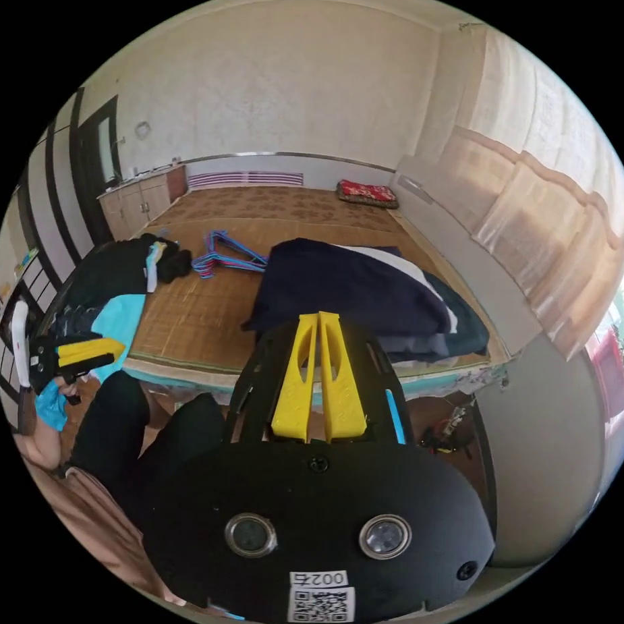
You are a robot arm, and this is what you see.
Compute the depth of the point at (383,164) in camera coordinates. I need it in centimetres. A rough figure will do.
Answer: 176 centimetres
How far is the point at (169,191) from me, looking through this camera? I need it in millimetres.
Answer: 1334 millimetres
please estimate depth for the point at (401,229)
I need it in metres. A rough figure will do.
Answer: 1.60 metres
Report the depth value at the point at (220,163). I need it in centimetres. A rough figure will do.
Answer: 160 centimetres
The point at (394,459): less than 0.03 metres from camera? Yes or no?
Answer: no
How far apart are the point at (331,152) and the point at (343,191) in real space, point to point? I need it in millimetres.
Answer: 482 millimetres
